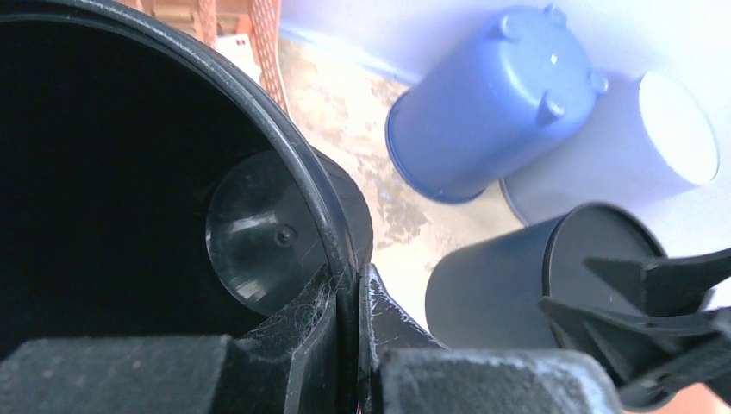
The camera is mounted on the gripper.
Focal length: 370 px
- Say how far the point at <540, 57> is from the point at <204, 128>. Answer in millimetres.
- 459 millimetres
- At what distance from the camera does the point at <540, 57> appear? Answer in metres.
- 0.478 metres
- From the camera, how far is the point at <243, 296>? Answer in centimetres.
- 20.8 centimetres
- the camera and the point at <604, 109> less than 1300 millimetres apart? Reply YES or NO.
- YES
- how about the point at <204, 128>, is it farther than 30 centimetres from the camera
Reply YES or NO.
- NO
